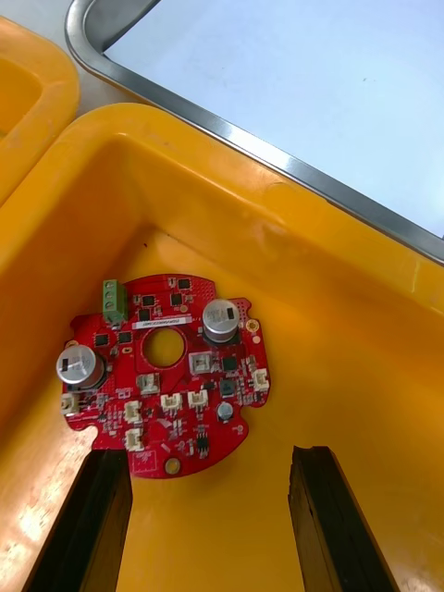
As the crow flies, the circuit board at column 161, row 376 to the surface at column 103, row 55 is 18 cm.
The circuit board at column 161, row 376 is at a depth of 16 cm.
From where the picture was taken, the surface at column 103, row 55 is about 20 cm away.
